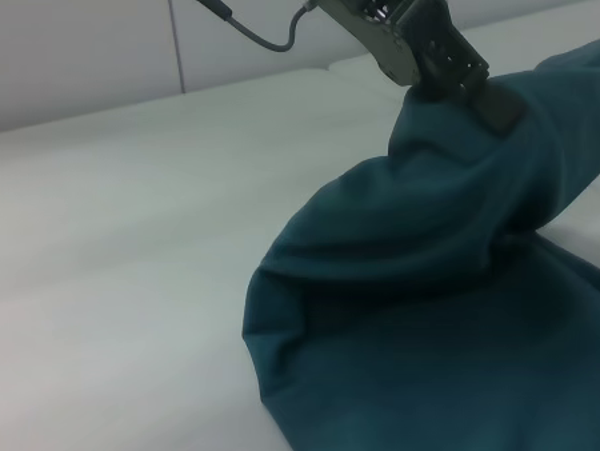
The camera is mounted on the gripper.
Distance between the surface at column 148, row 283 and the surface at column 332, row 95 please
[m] Approximately 0.42 metres
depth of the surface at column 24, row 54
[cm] Approximately 90 centimetres
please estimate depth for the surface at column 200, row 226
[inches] Approximately 26 inches
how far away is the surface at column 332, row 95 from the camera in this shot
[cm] Approximately 93 centimetres
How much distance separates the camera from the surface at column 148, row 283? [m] Approximately 0.59 metres
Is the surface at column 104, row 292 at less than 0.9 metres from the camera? Yep
